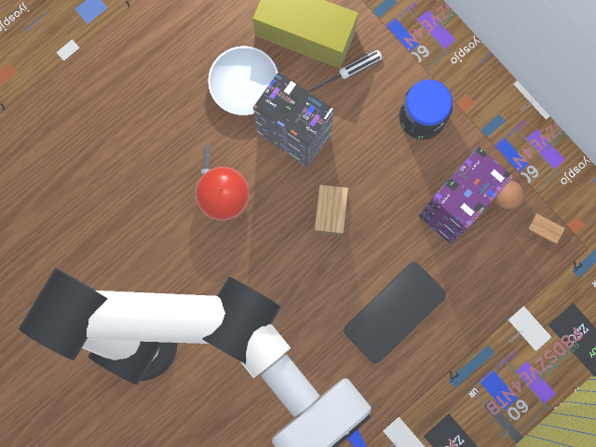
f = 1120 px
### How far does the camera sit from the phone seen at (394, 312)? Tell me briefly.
Maybe 1.66 meters.

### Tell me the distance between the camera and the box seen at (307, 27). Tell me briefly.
Looks like 1.64 meters.

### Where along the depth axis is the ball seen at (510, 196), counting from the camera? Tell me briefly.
Around 1.65 meters.

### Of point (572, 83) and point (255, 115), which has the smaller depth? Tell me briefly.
point (255, 115)

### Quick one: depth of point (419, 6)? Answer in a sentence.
Its depth is about 2.47 meters.

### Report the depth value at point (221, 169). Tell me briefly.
Somewhere near 1.64 meters.

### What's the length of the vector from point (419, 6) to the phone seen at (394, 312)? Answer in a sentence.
They're about 1.02 meters apart.

